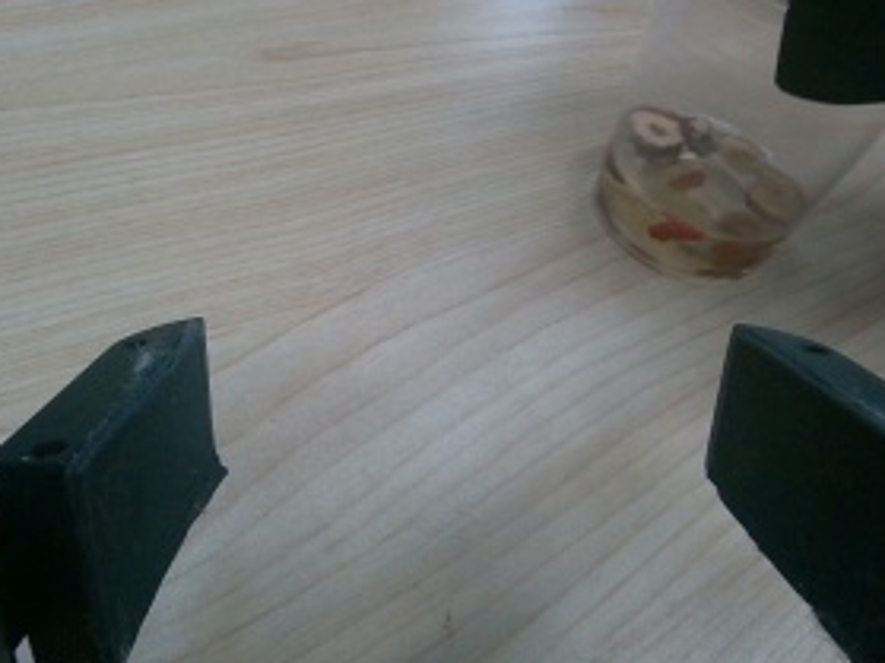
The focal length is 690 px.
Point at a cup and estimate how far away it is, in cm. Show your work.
Pixel: (727, 157)
Edges: (625, 87), (859, 157)
Apparent size = √((859 - 625)² + (157 - 87)²) = 244 px
Physical size ≈ 5.6 cm
Depth = focal length × physical size / apparent size = 690 × 5.6 / 244 = 15.8 cm
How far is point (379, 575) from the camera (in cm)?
12.1
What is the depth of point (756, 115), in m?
0.150
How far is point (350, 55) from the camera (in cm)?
21.3
